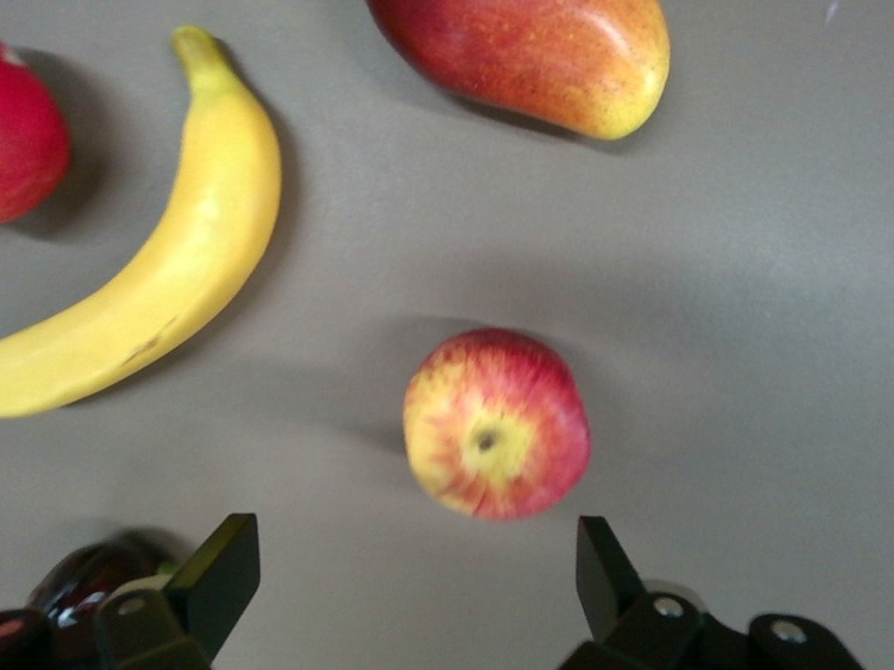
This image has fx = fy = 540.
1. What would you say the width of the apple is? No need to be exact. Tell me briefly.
Looks like 7 centimeters.
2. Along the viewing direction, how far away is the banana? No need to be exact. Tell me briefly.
21 centimeters, roughly.
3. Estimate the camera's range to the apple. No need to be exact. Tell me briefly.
About 19 centimeters from the camera.
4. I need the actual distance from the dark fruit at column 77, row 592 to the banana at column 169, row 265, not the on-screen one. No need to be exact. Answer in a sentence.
It's about 15 centimeters.
